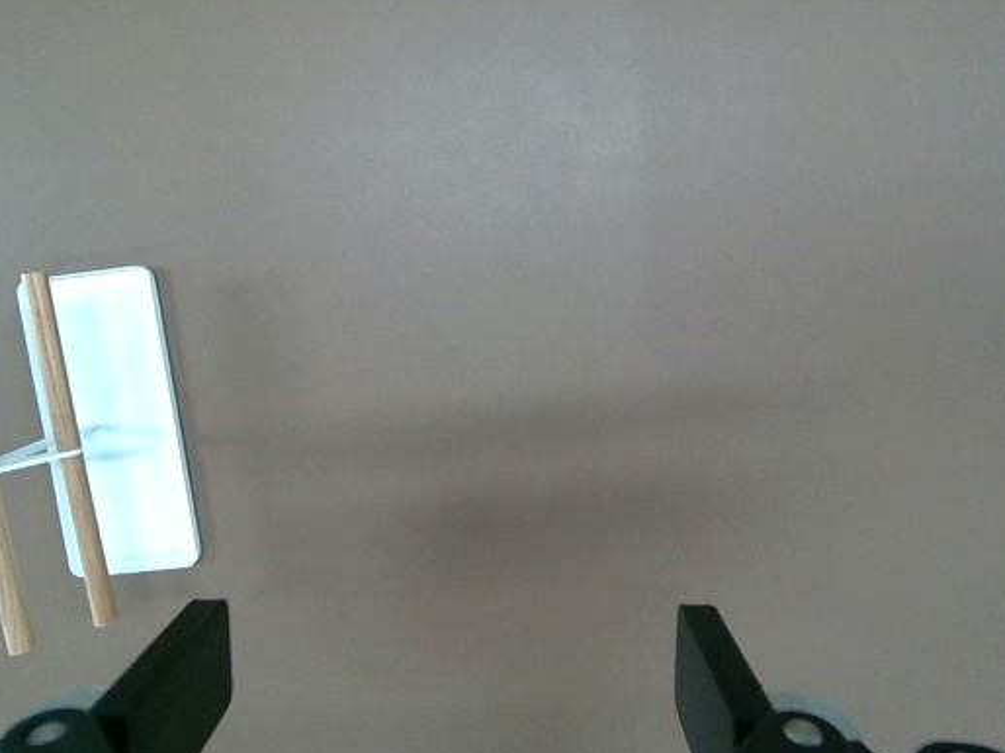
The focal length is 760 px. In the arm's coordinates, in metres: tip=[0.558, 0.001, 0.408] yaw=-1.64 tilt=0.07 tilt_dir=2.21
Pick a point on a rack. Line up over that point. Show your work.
Rack: at (71, 442)
Spot straight below the gripper: (520, 341)
Offset right in the image ≈ -0.295 m
Offset up in the image ≈ -0.049 m
Image right, in the arm's axes = (cos(yaw), sin(yaw)) = (cos(-1.64), sin(-1.64)) = (-0.069, -0.998)
Image up, in the arm's axes = (-sin(yaw), cos(yaw)) = (0.998, -0.069)
Move = offset right × image right + offset up × image up = -0.295 × (-0.069, -0.998) + (-0.049) × (0.998, -0.069) = (-0.029, 0.298) m
New position = tip + move = (0.558, 0.001) + (-0.029, 0.298) = (0.529, 0.299) m
Length of the move = √((-0.029)² + 0.298²) = 0.299 m
Lined up before the move (within 0.02 m)? 0.299 ≥ 0.02, so no
